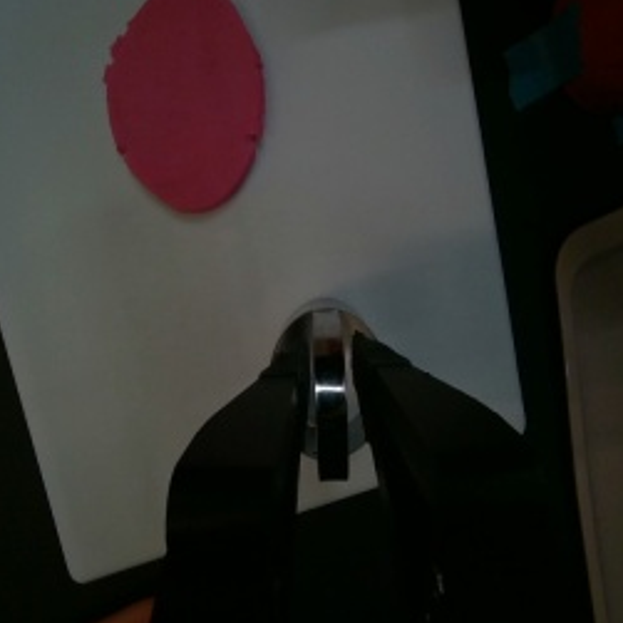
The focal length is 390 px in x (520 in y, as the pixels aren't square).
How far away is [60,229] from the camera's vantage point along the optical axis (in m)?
0.165

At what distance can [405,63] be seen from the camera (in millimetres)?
156

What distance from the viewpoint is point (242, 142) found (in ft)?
0.508

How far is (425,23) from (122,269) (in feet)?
0.481

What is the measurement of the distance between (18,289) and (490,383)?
0.686ft

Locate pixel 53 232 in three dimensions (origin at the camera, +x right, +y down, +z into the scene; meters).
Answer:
(-0.111, -0.026, 0.165)

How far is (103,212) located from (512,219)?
177 mm

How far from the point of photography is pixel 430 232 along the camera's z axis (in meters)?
0.163

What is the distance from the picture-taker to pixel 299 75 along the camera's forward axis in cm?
15.6

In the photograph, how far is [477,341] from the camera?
16.8 cm

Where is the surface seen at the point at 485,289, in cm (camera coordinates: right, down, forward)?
(7.4, -0.7, 16.6)

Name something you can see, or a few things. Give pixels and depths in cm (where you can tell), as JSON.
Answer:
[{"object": "dough", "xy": [187, 107]}, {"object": "white cutting board", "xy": [366, 172], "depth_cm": 16.0}]

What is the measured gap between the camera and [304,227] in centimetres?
16.3

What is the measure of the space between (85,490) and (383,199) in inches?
6.58

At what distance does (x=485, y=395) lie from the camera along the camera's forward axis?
171 millimetres
